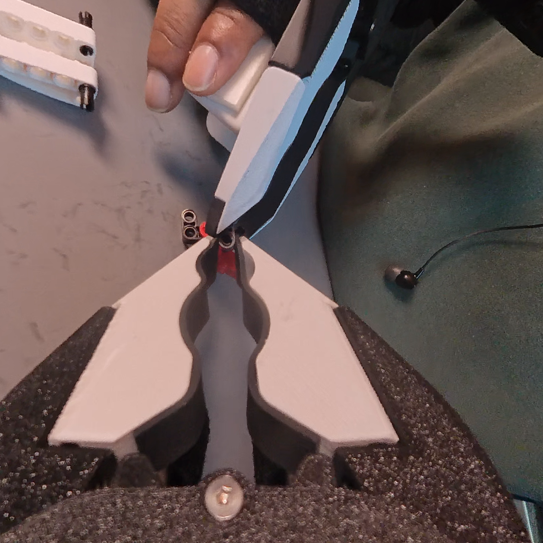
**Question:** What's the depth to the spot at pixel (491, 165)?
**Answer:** The depth of the spot at pixel (491, 165) is 9.4 inches.

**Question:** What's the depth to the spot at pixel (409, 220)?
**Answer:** The depth of the spot at pixel (409, 220) is 10.5 inches.

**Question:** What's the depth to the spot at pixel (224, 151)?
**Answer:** The depth of the spot at pixel (224, 151) is 8.2 inches.

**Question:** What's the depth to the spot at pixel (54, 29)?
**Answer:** The depth of the spot at pixel (54, 29) is 4.7 inches.

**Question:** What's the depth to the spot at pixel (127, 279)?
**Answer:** The depth of the spot at pixel (127, 279) is 5.5 inches.

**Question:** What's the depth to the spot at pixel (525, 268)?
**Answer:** The depth of the spot at pixel (525, 268) is 9.2 inches.

